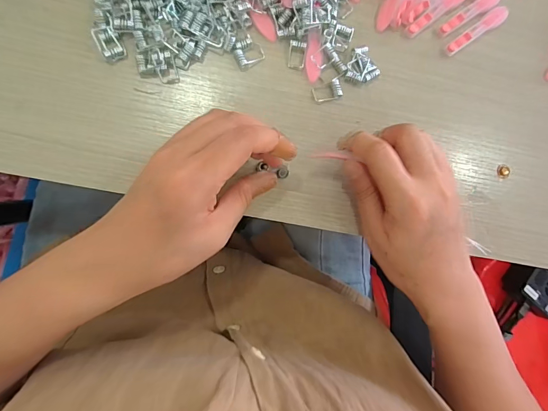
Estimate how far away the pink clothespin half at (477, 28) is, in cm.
31.9
